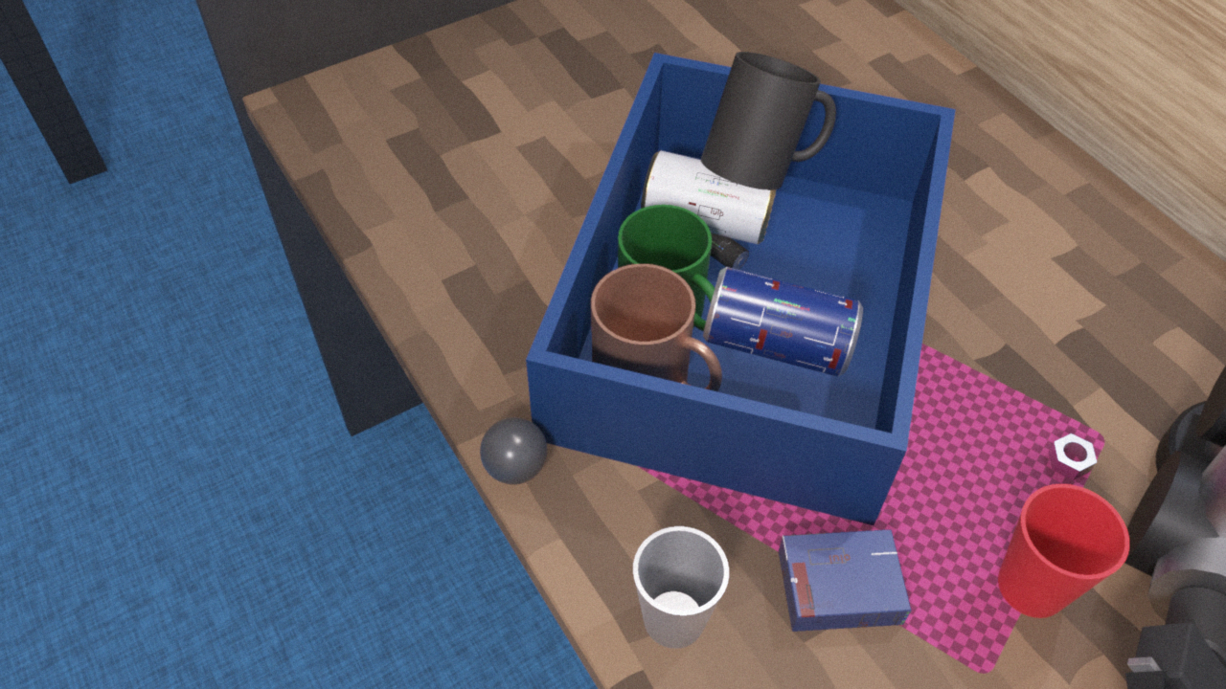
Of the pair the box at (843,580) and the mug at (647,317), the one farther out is the mug.
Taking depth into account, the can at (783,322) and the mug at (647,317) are 0.14 m apart.
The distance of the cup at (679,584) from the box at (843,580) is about 0.13 m.
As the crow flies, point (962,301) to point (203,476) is 1.25 m.
